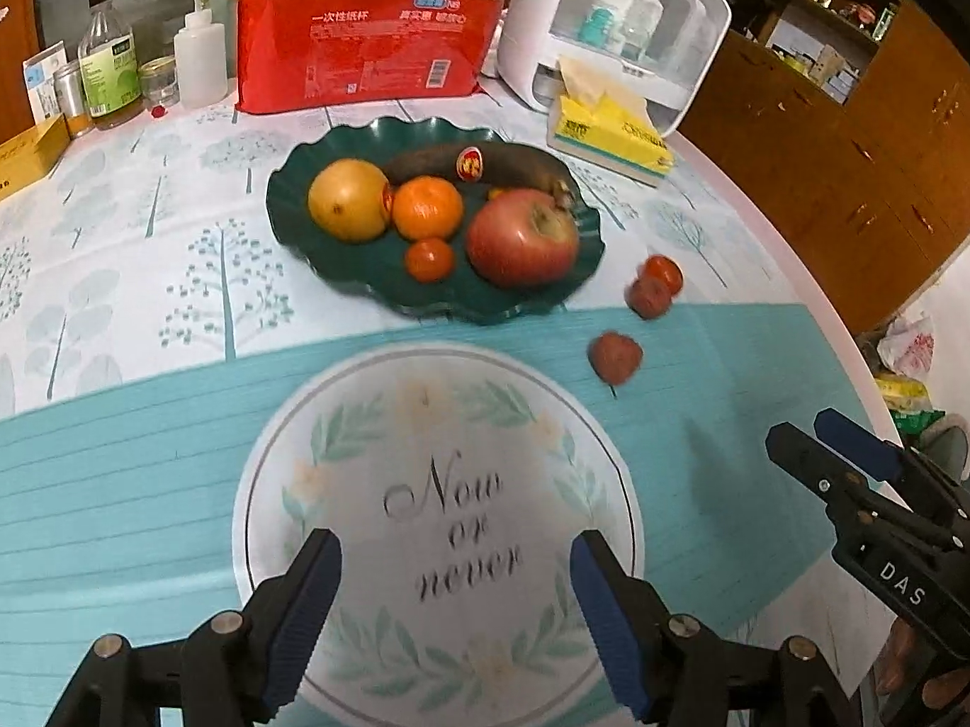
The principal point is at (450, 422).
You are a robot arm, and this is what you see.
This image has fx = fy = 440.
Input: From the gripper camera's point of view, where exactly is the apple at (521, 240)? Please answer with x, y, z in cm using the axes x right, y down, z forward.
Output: (3.9, -10.1, 21.8)
